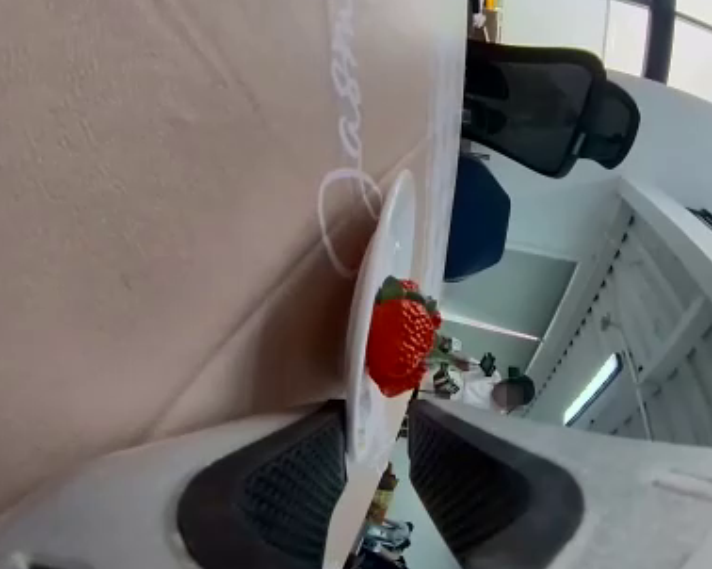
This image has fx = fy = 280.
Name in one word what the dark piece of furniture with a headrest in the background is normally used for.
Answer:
Sitting
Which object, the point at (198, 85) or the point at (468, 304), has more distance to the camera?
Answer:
the point at (468, 304)
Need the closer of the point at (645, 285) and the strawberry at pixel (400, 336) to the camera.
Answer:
the strawberry at pixel (400, 336)
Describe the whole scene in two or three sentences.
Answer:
The view is turned sideways and shows a gripper with two dark textured pads reaching toward red fruit with green leaves on a white plate. The plate rests on a brownish surface with white cursive writing on it. Behind it are a dark office chair, white walls and a sloped ceiling with a bright light.
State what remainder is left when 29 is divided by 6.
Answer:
The remainder is 5.
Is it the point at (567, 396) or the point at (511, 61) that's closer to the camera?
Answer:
the point at (511, 61)
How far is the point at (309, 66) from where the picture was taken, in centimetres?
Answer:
7.1 cm
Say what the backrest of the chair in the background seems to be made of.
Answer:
It seems to be made of dark mesh.
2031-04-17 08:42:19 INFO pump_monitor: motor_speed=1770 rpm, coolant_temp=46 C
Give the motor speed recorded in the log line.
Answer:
1770 rpm
